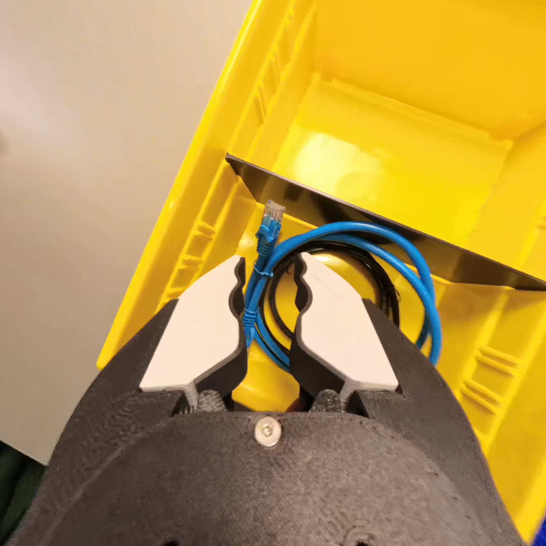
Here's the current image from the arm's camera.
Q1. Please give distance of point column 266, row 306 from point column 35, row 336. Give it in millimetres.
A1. 238

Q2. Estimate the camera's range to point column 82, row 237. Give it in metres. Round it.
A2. 0.23

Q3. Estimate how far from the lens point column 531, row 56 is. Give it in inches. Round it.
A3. 6

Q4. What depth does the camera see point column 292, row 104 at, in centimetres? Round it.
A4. 19

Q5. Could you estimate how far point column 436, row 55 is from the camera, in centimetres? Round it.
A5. 16

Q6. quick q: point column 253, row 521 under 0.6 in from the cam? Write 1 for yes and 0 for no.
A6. 0

